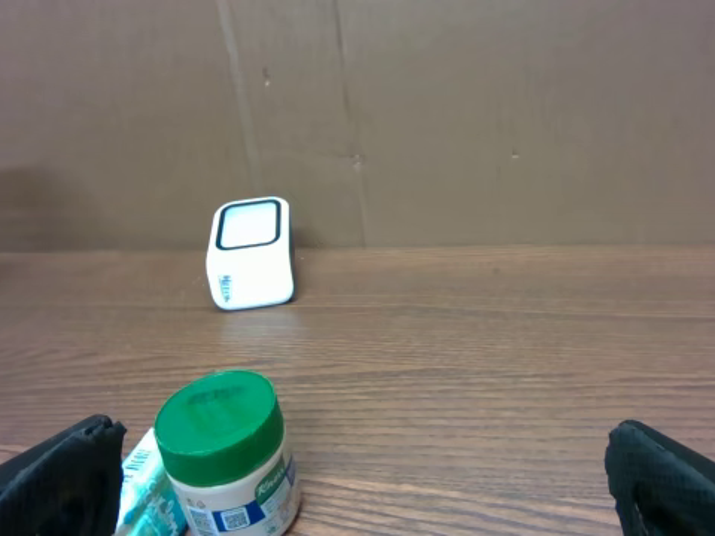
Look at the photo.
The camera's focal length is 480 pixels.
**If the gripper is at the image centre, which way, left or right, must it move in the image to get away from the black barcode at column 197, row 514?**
right

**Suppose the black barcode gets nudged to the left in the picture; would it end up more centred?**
no

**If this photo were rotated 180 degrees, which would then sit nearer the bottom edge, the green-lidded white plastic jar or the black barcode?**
the green-lidded white plastic jar

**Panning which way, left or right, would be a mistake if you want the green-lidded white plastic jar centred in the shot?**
right

